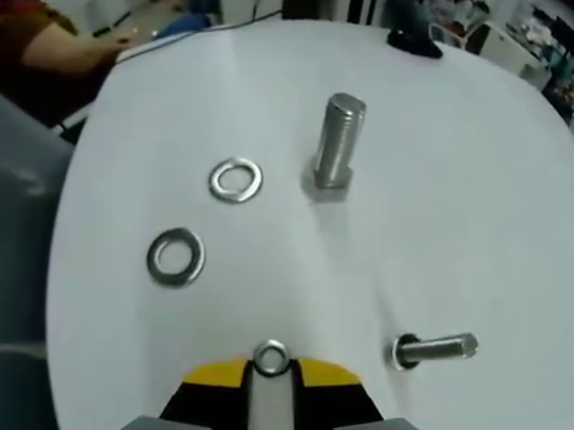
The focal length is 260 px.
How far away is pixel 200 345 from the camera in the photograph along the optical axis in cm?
11.7

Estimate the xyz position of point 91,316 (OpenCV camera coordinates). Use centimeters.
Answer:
(-11.9, 5.9, 11.7)

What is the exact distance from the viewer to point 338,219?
16.0cm

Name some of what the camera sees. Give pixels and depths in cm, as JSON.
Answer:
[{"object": "small washer", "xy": [271, 358], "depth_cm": 11.7}, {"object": "small bolt", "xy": [434, 348], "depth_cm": 8.6}]

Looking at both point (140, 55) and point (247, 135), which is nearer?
point (247, 135)

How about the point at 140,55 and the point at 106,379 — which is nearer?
the point at 106,379

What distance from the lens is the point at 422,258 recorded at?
0.150m

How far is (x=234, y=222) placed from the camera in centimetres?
15.5

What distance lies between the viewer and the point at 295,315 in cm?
12.9

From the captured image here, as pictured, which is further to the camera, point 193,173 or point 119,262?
point 193,173

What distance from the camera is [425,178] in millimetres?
185

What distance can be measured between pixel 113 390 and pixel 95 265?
8.1cm

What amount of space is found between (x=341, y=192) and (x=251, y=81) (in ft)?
0.505

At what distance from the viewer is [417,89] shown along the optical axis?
26.1 centimetres

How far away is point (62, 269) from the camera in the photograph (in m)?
0.130

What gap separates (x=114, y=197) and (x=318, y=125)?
0.549ft

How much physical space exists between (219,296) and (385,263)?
9.8 cm

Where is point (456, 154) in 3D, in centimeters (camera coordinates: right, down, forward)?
(16.2, -6.2, 20.6)
